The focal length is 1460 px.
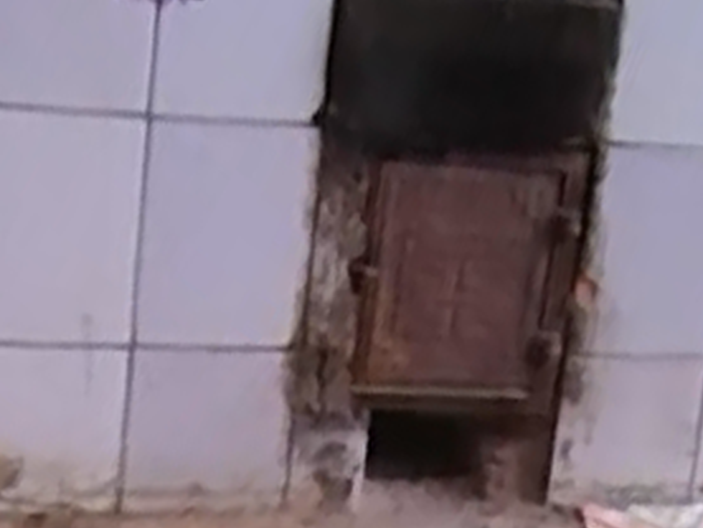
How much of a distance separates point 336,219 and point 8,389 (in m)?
0.315

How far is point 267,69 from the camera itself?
48.48 inches

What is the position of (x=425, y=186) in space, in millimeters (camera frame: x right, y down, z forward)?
(64, -68, 1281)

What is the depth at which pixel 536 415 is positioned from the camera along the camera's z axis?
4.564ft

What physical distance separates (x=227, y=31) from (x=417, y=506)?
0.497 meters

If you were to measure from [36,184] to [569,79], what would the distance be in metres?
0.464

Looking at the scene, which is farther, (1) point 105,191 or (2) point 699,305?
(2) point 699,305

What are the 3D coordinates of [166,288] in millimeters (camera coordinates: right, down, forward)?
(-160, 21, 1260)

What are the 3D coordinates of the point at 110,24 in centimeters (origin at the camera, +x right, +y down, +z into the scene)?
(-19.9, -19.7, 119.2)

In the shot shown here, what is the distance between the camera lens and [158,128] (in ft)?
4.011

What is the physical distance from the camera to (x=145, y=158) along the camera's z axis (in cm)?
123.1

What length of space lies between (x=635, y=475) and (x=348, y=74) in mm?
486

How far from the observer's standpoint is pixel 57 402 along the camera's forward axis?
1247 millimetres

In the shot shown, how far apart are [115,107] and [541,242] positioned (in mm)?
408

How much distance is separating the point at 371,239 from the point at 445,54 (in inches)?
7.13

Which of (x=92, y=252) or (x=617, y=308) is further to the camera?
(x=617, y=308)

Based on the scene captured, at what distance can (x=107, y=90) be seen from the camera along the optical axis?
3.933 feet

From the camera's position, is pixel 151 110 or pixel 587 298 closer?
pixel 151 110

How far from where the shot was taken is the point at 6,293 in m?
1.221

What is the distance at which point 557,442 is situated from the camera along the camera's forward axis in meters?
1.402

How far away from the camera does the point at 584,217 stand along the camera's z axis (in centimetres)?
134.7
